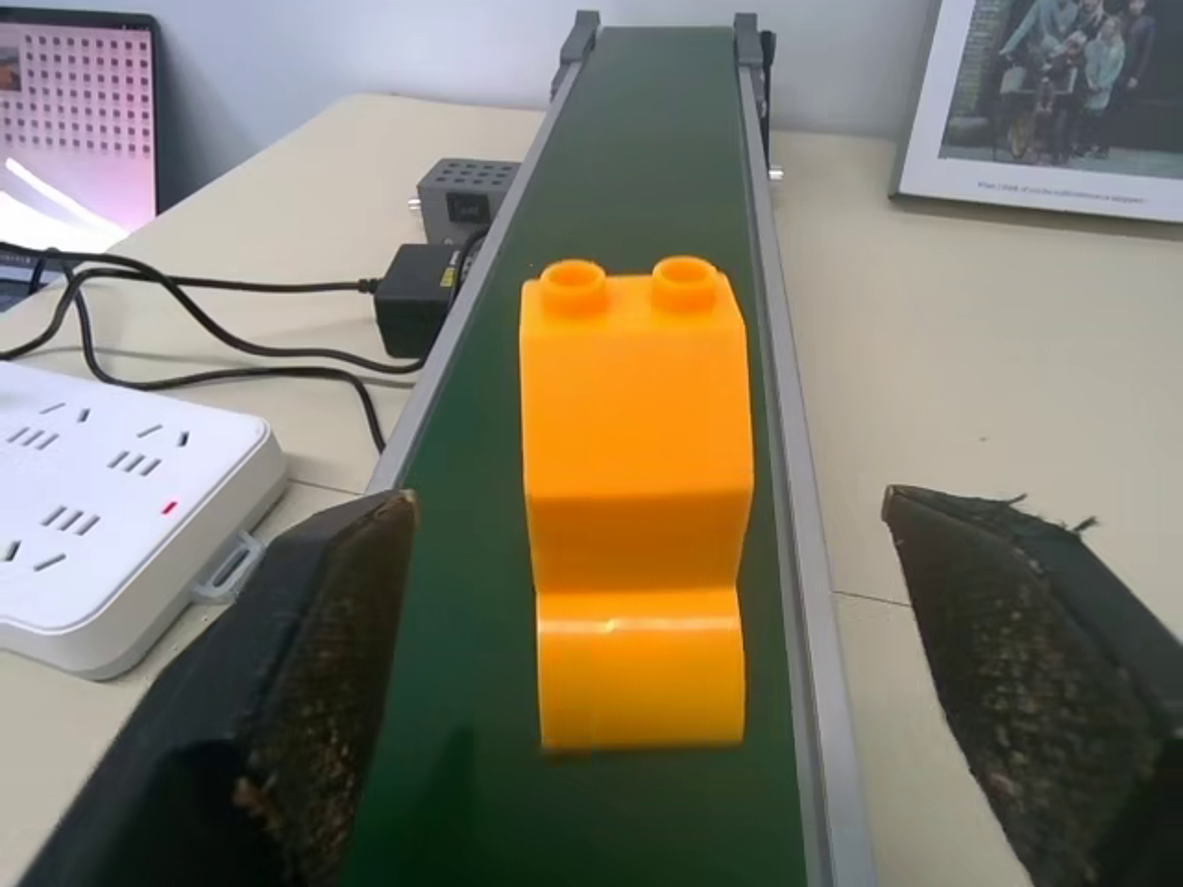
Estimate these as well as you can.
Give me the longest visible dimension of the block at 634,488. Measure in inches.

2.8 inches

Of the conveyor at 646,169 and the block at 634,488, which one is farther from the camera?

the conveyor

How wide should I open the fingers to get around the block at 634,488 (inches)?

1.2 inches

